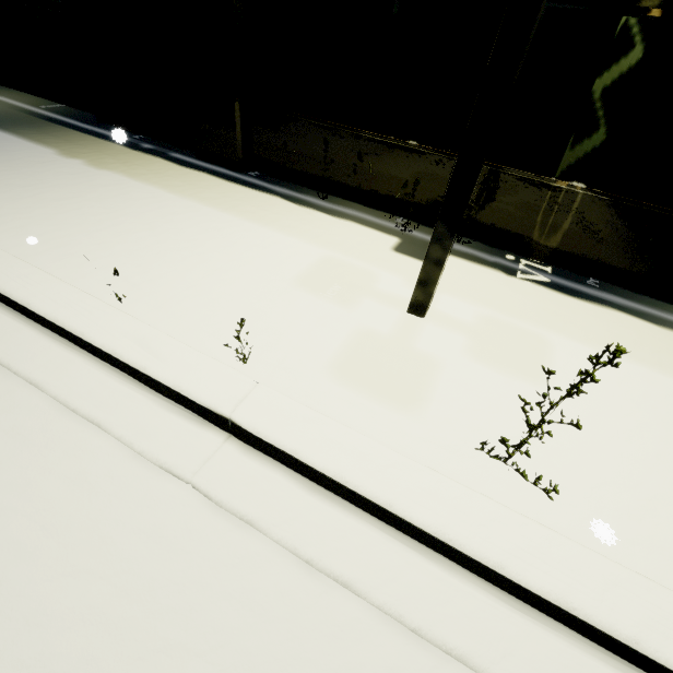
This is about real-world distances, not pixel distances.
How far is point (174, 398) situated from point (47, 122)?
7.01 meters

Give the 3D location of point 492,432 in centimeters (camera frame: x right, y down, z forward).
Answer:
(112, 69, 250)

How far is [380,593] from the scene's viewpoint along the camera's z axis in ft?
6.11

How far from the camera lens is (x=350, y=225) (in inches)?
185

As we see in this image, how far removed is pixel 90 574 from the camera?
6.01 ft

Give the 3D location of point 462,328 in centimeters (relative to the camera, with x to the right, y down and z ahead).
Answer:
(121, -8, 335)

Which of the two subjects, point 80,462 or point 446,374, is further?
point 446,374

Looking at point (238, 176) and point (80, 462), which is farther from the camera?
point (238, 176)

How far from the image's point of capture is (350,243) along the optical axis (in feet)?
14.2

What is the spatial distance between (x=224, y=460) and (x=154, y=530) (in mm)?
525

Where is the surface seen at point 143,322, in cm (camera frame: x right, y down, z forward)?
(-157, -11, 285)

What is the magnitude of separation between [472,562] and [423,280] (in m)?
2.14

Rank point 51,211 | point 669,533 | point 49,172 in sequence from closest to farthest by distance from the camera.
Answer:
point 669,533
point 51,211
point 49,172

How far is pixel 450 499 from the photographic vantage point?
206 cm

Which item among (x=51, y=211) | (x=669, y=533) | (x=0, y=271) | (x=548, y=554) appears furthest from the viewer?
(x=51, y=211)

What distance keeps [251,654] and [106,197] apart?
501 centimetres

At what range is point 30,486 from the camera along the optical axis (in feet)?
6.91

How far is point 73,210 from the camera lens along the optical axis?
4.12 m

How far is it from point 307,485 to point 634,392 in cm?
286

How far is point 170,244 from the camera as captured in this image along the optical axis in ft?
12.5

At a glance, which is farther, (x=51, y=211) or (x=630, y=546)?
(x=51, y=211)

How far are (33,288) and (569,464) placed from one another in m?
4.40

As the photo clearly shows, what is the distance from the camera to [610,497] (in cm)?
223
